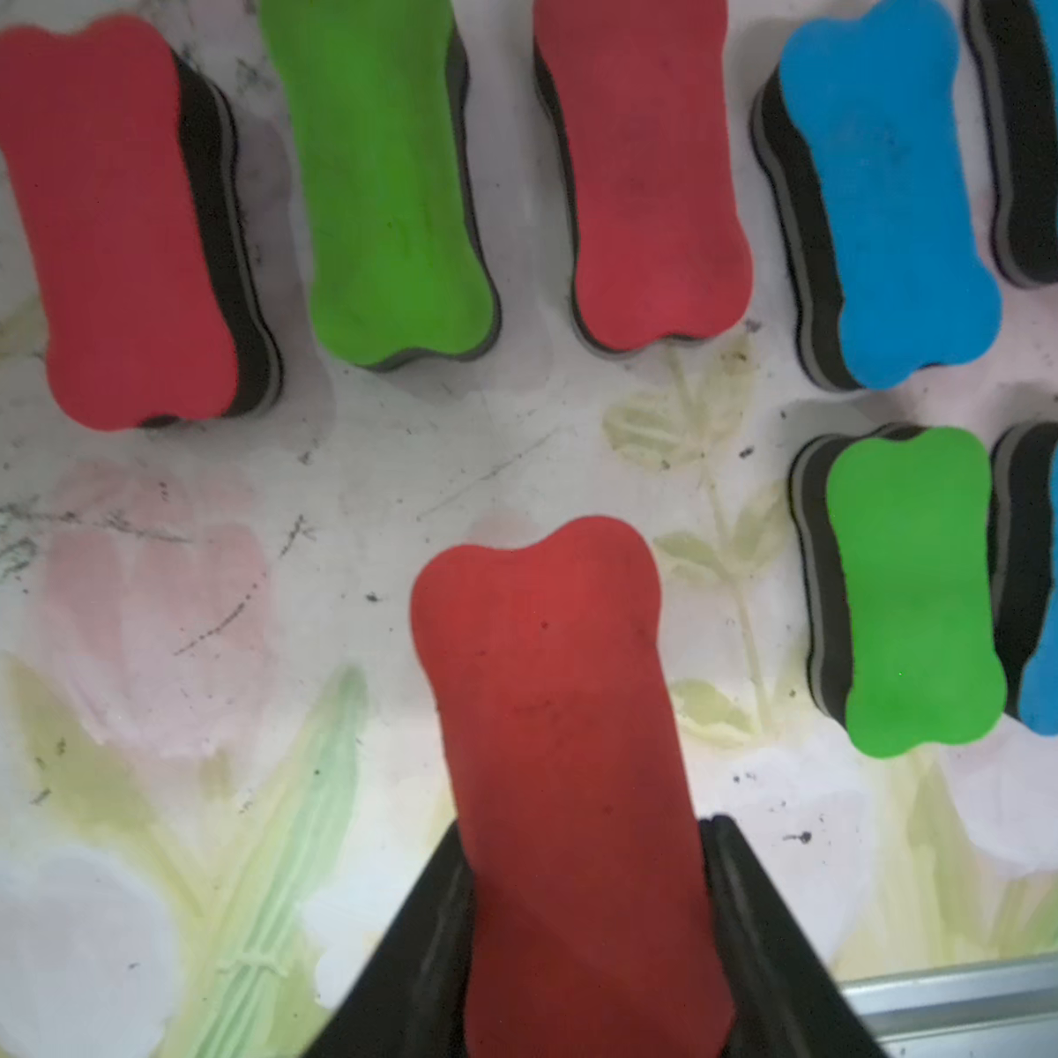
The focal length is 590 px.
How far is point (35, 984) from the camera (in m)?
0.16
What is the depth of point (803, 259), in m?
0.14
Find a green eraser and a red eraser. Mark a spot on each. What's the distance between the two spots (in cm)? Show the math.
Green eraser: at (369, 60), depth ≈ 11.4 cm
Red eraser: at (599, 975), depth ≈ 7.6 cm
Gap across the image ≈ 14.4 cm
Depth gap = 11.4 − 7.6 = 3.8 cm
Distance = √(gap across the image² + depth gap²) = √(14.4² + 3.8²) = 14.9 cm
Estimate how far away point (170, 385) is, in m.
0.12
